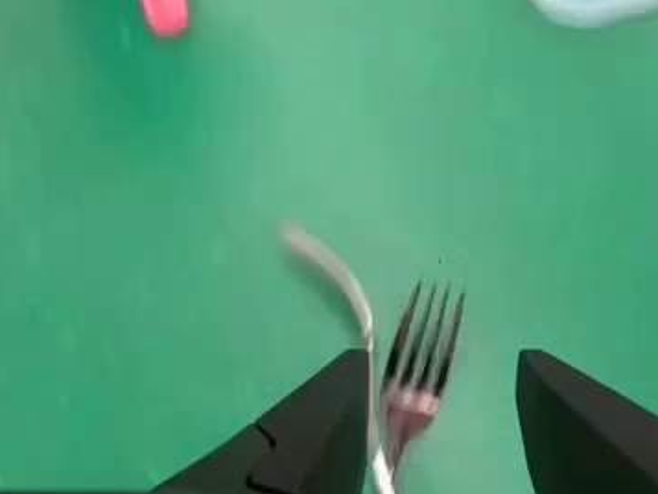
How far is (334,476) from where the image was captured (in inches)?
2.88

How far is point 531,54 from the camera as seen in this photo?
28.8 cm

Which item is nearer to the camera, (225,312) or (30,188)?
(225,312)

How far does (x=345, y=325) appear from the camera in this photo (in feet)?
0.75

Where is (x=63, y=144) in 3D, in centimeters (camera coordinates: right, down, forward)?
(-11.5, -4.4, 27.4)

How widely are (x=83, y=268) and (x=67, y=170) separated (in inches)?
1.92

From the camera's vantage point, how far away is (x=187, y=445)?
0.697 feet

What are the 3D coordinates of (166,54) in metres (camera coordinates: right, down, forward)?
(-0.076, -0.091, 0.296)

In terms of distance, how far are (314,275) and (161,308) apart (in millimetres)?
60

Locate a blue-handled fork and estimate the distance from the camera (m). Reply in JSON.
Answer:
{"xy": [415, 367], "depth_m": 0.220}

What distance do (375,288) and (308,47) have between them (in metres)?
0.13

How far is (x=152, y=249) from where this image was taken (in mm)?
249

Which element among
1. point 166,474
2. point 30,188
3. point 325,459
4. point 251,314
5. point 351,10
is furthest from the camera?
point 351,10

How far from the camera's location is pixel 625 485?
6.2 centimetres

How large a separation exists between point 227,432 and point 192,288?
5.9cm

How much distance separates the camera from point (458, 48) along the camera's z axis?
0.957 ft

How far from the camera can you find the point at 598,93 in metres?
0.28

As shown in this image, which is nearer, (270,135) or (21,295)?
(21,295)
